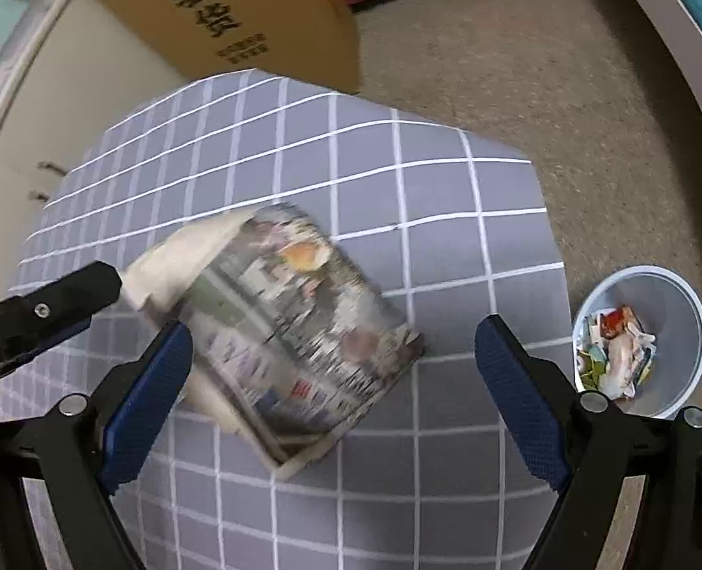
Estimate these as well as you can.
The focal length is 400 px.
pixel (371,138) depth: 0.217 m
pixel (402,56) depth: 1.077 m
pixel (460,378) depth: 0.172 m
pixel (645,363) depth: 0.595 m
